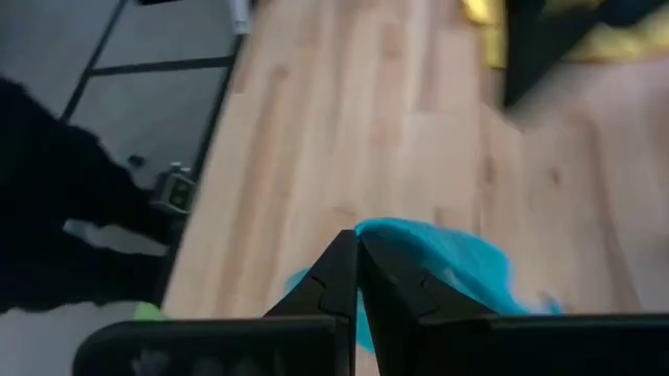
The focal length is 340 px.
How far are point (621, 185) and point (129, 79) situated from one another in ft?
7.382

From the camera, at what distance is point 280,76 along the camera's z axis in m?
0.528

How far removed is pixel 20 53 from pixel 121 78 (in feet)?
3.481

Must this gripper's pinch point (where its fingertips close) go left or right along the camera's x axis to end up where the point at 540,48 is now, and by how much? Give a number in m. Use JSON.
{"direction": "right", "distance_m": 0.055}

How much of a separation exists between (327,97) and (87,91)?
2.132 metres

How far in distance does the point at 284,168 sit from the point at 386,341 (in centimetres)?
39.4

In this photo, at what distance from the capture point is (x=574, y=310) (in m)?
0.319

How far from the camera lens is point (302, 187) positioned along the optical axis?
1.450 feet

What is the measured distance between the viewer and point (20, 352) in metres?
1.401

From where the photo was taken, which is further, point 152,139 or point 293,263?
point 152,139

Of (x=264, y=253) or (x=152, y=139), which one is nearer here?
(x=264, y=253)

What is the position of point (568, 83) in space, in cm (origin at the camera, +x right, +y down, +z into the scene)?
(28.8, -12.8, 41.2)

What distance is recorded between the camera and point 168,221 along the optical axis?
0.468 metres

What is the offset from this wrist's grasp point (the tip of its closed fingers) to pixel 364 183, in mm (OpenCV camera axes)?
(28, -24, 314)

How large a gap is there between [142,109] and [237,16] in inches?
58.95

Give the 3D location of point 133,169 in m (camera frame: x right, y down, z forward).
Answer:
(-0.974, -0.087, 1.649)

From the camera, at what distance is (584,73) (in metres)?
0.412

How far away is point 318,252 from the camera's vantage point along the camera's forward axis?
402 mm

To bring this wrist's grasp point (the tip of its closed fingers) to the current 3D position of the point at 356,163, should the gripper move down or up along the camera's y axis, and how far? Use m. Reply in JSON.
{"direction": "up", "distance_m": 0.049}

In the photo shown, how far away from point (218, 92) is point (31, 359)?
1.583 m

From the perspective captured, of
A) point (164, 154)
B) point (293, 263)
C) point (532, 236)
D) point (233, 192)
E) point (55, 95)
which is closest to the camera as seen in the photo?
point (532, 236)

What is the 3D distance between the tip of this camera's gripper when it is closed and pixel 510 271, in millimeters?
300

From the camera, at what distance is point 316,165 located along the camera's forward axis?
0.450 m

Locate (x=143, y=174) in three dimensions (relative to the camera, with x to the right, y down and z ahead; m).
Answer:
(-0.902, -0.061, 1.613)

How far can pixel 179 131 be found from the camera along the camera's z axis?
5.481 feet

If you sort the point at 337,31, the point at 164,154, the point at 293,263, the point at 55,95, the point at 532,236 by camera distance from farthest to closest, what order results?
1. the point at 55,95
2. the point at 164,154
3. the point at 337,31
4. the point at 293,263
5. the point at 532,236
